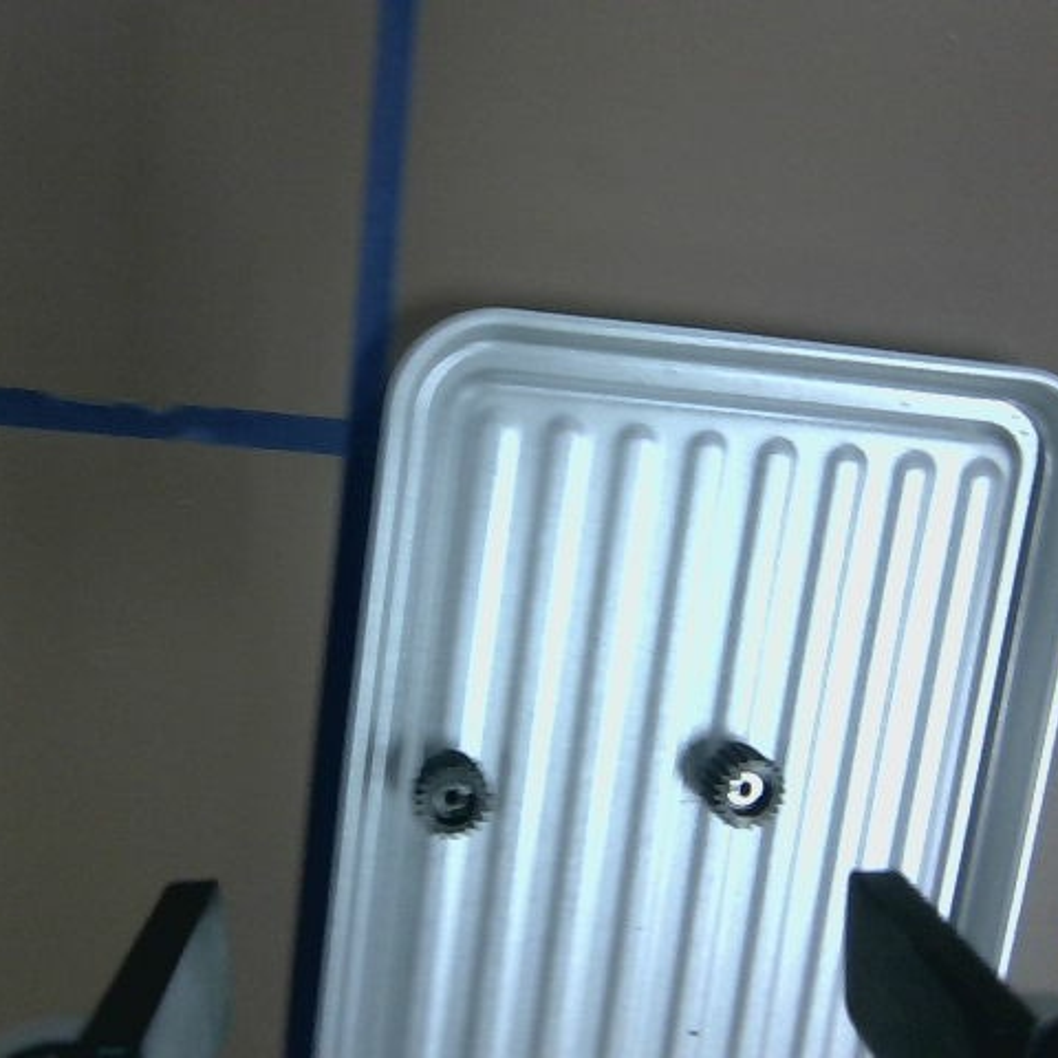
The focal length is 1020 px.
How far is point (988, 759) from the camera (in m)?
0.314
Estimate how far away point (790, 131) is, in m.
0.275
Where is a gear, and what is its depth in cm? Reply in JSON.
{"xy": [450, 792], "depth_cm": 28.5}
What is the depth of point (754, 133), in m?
0.275
